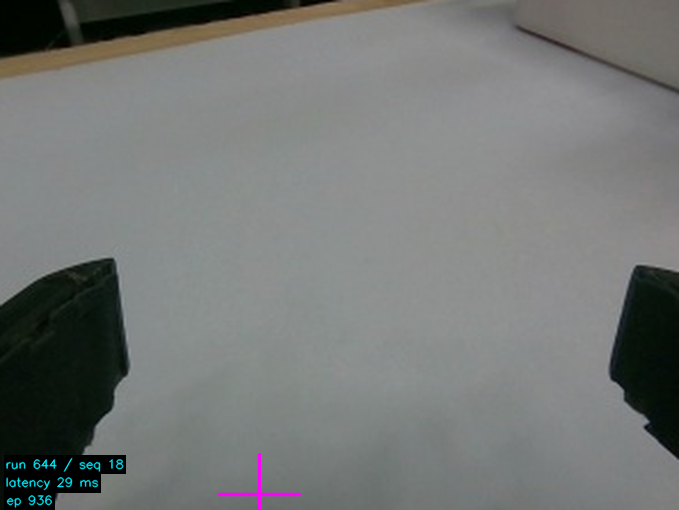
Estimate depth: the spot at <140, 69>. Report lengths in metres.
The camera is 0.37 meters from the spot at <140, 69>.
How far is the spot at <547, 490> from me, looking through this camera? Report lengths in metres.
The camera is 0.15 meters from the spot at <547, 490>.
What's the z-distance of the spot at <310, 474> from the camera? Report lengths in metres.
About 0.15 meters from the camera.
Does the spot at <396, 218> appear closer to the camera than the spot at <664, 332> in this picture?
no
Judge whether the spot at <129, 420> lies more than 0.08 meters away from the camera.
yes
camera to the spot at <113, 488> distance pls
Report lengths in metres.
0.14 meters, roughly.
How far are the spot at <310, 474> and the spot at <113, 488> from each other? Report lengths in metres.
Around 0.06 meters.
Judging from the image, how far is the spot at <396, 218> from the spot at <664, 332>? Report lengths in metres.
Looks like 0.17 meters.
